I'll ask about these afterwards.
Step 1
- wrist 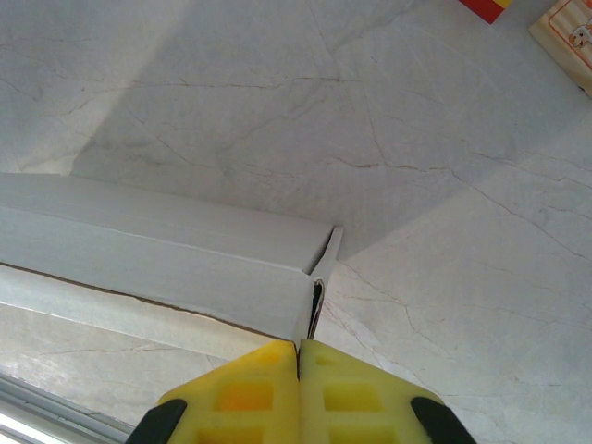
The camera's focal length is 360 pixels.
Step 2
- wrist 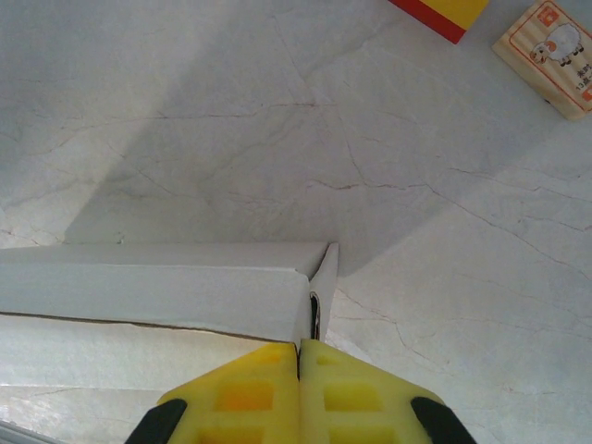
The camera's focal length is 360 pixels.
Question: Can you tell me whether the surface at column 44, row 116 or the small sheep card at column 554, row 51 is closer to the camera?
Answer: The small sheep card at column 554, row 51.

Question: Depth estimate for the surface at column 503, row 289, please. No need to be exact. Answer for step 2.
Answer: 213 mm.

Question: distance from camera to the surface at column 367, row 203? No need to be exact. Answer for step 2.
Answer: 221 mm.

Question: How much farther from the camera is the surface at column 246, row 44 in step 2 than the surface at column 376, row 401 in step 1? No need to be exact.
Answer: 155 mm.

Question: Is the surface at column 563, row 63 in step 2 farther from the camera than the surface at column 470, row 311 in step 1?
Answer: No.

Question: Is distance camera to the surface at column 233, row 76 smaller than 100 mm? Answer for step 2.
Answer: No.

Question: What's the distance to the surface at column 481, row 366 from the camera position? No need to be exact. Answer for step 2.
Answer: 220 mm.

